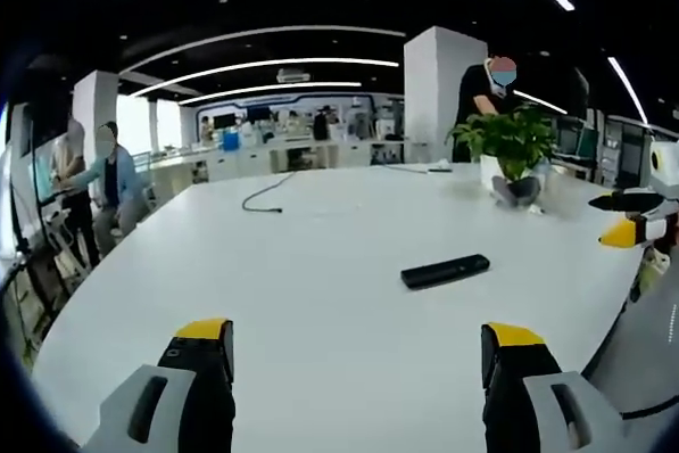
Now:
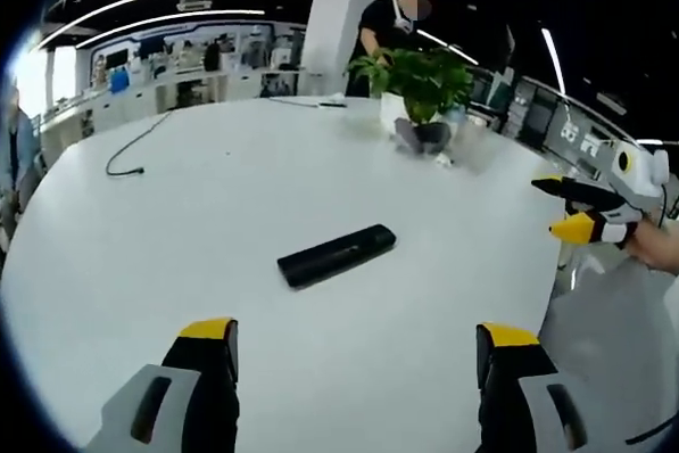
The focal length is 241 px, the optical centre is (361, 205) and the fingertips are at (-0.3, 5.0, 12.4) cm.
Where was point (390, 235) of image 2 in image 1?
[486, 261]
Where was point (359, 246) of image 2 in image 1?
[463, 267]
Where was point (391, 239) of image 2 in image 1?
[486, 264]
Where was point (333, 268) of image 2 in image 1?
[442, 279]
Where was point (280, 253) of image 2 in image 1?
[403, 267]
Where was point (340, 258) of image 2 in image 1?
[448, 274]
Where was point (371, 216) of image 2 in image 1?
[472, 249]
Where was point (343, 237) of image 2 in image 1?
[451, 261]
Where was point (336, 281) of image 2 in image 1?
[443, 290]
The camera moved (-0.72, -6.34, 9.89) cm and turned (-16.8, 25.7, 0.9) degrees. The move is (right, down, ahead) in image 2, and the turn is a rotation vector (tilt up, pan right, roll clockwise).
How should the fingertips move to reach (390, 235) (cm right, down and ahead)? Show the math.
Same point in image 1: (486, 261)
Lens distortion: too large to triangulate
Estimated depth: about 31.4 cm
Right of the camera = (x - centre x) * depth / focal length = (390 - 361) * 31.4 / 241 = 3.8 cm
Down from the camera = (y - centre y) * depth / focal length = (235 - 205) * 31.4 / 241 = 3.9 cm
From the fingertips = (right, down, depth) - fingertips = (3.8, 3.9, 31.4) - (-0.3, 5.0, 12.4) = (4.1, -1.1, 19.0) cm
Is that point where the fingertips would close? no
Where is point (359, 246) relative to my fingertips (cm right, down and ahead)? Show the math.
Same point in image 1: (463, 267)
Lens distortion: too large to triangulate
Estimated depth: about 28.8 cm
Right of the camera = (x - centre x) * depth / focal length = (359 - 361) * 28.8 / 241 = -0.2 cm
Down from the camera = (y - centre y) * depth / focal length = (246 - 205) * 28.8 / 241 = 4.9 cm
From the fingertips = (right, down, depth) - fingertips = (-0.2, 4.9, 28.8) - (-0.3, 5.0, 12.4) = (0.1, -0.1, 16.4) cm
Is that point where the fingertips would close? no
